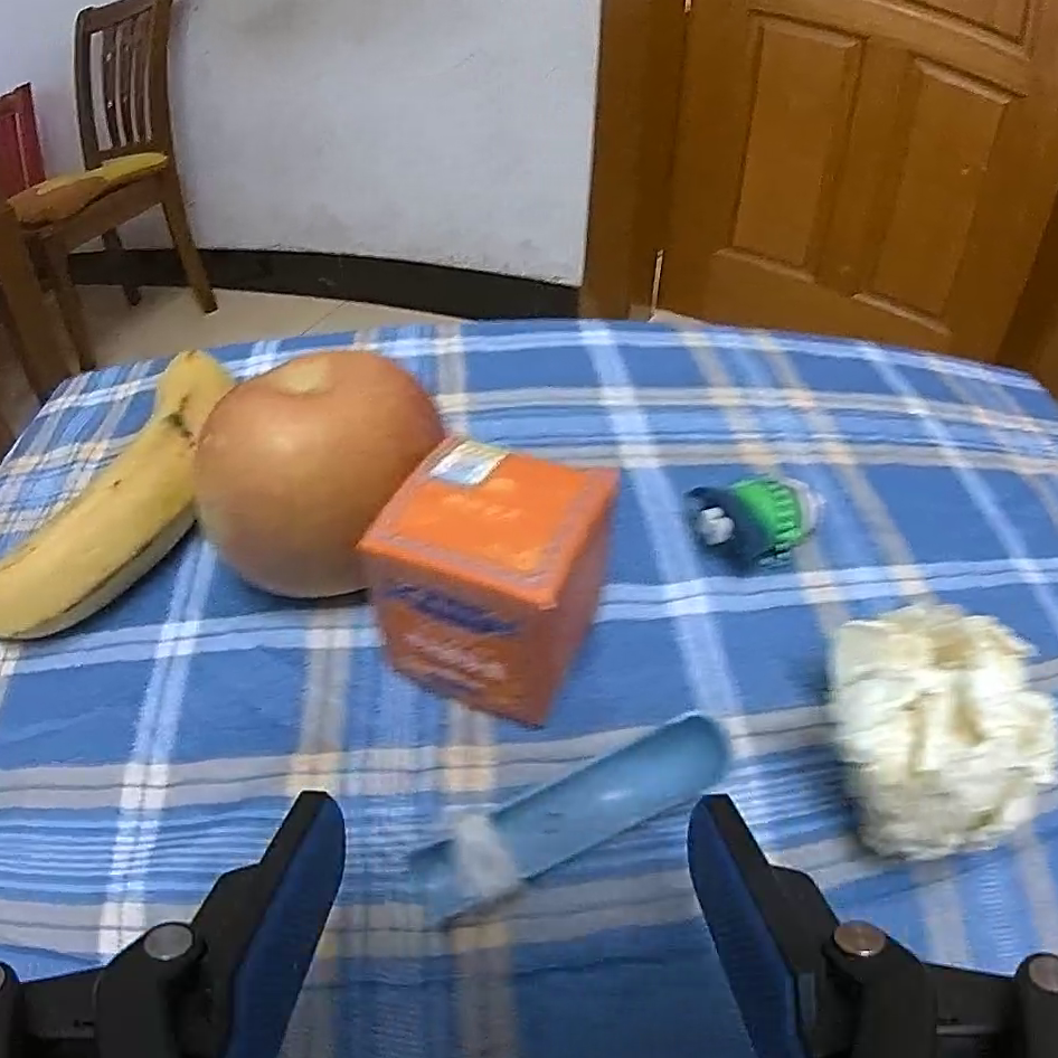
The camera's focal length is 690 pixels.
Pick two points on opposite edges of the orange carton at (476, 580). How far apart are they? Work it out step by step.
Actual span ≈ 6.0 cm
Endpoints: (448, 693), (508, 452)
Span in the image = √((508 - 448)² + (693 - 452)²) = 248 px
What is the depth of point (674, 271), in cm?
135.0
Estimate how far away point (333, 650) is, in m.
0.182
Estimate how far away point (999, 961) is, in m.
0.128
